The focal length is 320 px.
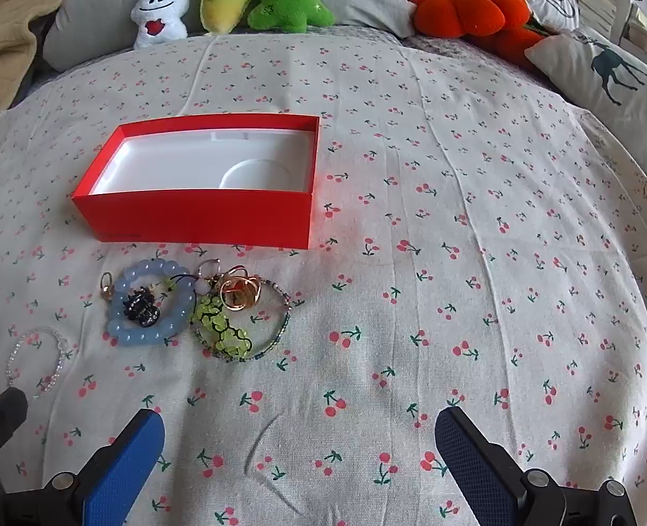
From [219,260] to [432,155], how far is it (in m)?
0.235

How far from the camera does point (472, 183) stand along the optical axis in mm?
291

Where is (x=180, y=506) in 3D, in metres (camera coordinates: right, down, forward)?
(-0.073, 0.122, 0.118)

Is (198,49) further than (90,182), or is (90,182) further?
(198,49)

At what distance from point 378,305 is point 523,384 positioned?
11.7 cm

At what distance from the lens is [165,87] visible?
36.2 centimetres

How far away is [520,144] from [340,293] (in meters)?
0.356

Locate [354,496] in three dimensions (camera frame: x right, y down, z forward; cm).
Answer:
(1.8, 11.4, 13.0)

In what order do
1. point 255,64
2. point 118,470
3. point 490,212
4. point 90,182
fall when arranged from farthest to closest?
1. point 255,64
2. point 490,212
3. point 90,182
4. point 118,470

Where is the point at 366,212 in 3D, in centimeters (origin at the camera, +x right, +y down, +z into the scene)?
(3.5, -4.1, 25.9)

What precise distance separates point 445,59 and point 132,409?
2.047ft

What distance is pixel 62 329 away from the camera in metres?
0.176

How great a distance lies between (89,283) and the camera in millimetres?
200

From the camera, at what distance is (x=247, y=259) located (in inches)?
8.89

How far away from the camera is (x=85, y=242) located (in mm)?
222

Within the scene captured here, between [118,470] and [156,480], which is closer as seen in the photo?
[118,470]

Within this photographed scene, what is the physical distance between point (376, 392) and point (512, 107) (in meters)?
0.456

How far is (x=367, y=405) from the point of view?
0.551 ft

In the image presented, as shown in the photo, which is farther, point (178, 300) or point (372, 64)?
point (372, 64)

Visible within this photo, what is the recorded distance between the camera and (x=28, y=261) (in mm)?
202

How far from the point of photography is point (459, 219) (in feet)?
0.866

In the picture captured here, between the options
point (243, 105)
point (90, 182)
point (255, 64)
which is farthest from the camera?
point (255, 64)

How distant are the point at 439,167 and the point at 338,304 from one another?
18.8cm
